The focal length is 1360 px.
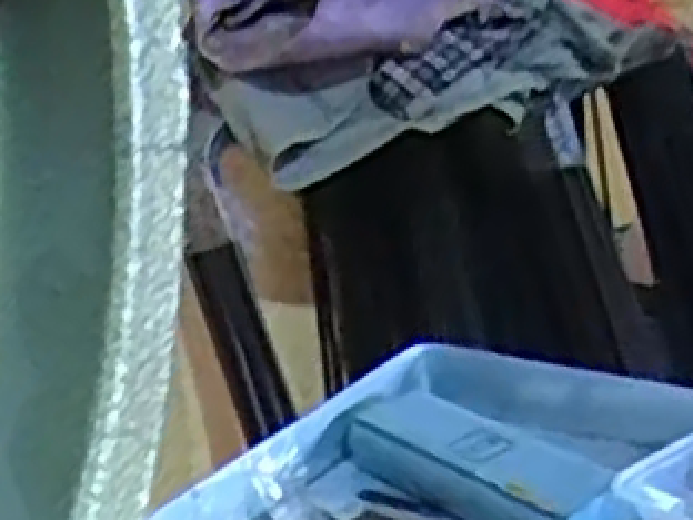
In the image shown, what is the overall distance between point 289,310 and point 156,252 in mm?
1721

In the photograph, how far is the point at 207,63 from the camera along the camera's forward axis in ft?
5.018

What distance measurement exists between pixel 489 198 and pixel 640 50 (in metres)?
0.238

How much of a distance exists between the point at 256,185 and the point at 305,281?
0.551 ft

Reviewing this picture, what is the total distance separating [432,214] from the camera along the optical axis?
5.648ft

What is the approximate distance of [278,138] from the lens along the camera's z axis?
4.990 ft

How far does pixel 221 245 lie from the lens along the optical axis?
1.536 metres

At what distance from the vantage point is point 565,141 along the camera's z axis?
1560mm

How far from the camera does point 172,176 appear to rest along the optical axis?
0.652 feet

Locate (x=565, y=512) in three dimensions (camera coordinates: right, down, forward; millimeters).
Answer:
(102, 118, 635)

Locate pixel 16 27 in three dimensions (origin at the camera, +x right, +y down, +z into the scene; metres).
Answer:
(-0.049, -0.034, 0.201)

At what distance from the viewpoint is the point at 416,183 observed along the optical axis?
1.696m

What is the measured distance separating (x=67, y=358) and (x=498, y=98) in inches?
53.32

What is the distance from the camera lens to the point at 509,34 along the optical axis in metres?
1.523

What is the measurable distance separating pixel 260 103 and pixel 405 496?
872mm

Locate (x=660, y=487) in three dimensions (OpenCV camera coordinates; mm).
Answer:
(152, 110, 662)

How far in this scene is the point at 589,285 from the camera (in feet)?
5.584

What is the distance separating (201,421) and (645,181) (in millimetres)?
670
